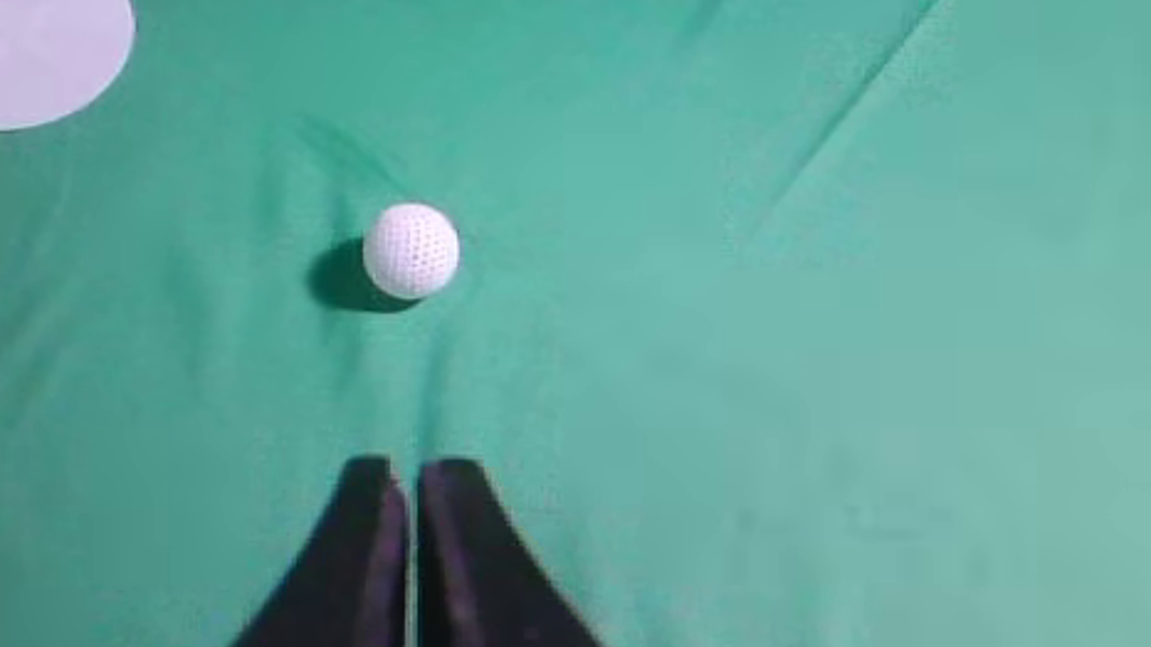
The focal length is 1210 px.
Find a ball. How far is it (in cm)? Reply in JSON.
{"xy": [413, 243], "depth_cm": 48.8}
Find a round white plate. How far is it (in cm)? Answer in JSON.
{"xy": [18, 38], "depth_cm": 63.4}
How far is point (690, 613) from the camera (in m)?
0.419
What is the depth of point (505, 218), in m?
0.541
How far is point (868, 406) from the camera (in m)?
0.462
